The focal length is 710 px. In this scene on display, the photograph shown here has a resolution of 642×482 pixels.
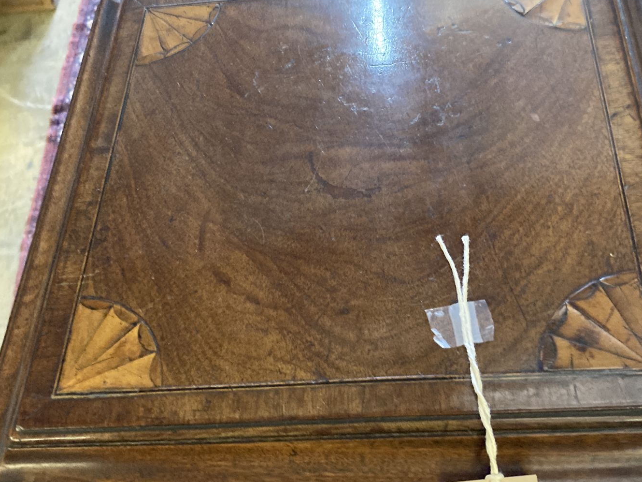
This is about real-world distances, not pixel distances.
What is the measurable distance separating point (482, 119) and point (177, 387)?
1.24ft

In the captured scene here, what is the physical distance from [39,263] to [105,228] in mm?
68

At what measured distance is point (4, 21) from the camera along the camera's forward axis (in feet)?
6.88

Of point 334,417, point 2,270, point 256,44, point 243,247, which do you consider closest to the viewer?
point 334,417

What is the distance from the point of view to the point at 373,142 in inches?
27.5

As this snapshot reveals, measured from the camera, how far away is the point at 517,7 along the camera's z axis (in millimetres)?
760

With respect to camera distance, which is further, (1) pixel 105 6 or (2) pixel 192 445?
(1) pixel 105 6

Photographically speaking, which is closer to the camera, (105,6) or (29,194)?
(105,6)

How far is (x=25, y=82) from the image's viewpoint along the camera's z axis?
1.96 m

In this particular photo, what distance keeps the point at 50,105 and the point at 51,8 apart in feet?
1.21

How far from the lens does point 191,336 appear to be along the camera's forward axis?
61cm

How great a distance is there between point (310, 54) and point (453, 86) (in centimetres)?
16

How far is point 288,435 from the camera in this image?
1.84ft

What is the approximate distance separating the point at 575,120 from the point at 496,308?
22cm

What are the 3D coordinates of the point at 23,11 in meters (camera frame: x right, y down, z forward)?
(-0.85, -0.66, 2.10)

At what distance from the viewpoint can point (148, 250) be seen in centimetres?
67

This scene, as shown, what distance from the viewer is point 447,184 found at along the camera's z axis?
65 cm

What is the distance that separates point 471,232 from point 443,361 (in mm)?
123

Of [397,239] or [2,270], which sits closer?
[397,239]

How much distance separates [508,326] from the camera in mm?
567

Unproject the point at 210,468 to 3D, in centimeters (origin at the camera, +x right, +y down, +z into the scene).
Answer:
(-8, 18, 56)

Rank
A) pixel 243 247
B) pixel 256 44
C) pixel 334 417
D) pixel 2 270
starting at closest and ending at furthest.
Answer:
1. pixel 334 417
2. pixel 243 247
3. pixel 256 44
4. pixel 2 270

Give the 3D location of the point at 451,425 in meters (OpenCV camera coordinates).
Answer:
(0.10, 0.14, 0.54)
